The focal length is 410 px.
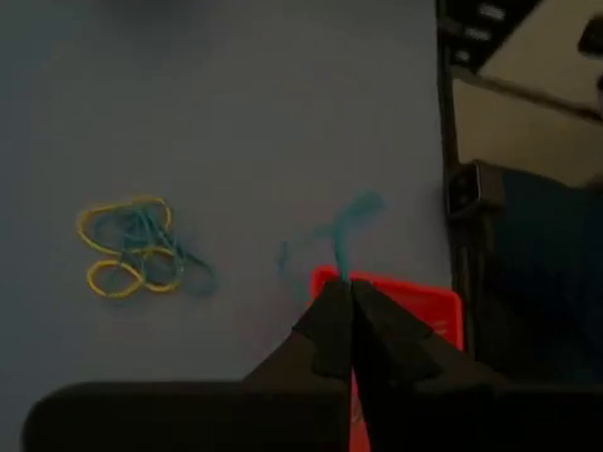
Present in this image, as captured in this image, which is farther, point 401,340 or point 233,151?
point 233,151

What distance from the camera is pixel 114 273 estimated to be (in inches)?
11.71

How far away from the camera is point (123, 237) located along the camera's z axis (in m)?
0.31

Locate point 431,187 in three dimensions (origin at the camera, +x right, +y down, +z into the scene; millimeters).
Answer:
(128, -38, 398)

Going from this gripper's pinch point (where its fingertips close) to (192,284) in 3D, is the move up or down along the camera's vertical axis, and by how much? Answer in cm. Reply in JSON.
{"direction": "down", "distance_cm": 2.4}

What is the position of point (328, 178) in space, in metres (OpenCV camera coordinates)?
(0.025, -0.043, 0.372)

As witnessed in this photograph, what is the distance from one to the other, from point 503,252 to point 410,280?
1.173 feet

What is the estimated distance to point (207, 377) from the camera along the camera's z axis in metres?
0.29

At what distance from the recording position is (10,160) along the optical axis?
311 millimetres

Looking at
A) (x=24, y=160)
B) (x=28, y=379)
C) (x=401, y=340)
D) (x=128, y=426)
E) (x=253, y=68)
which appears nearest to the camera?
(x=128, y=426)

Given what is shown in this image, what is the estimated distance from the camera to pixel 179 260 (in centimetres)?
31.1

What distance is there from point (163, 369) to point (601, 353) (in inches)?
24.42

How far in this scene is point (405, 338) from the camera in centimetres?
7.1

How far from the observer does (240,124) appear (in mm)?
370

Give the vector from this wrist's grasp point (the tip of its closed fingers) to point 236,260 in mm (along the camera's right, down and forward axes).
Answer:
(-65, 7, 215)

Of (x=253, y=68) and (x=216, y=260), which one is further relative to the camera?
(x=253, y=68)

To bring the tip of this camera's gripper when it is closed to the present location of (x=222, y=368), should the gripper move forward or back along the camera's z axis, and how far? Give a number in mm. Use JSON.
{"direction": "forward", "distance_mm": 183}

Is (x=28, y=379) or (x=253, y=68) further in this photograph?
(x=253, y=68)

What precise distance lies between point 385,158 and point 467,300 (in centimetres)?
15.4

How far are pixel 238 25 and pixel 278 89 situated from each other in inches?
3.28

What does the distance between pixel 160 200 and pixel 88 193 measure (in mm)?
52

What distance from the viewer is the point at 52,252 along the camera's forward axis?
0.963 ft

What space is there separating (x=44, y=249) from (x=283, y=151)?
0.663 feet

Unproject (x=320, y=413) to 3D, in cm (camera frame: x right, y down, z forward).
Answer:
(0.2, 1.6, 3.5)

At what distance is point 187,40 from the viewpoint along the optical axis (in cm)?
39.1

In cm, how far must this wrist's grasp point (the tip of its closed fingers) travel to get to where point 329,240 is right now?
24.1

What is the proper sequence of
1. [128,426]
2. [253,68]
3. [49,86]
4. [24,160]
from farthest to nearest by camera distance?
[253,68] → [49,86] → [24,160] → [128,426]
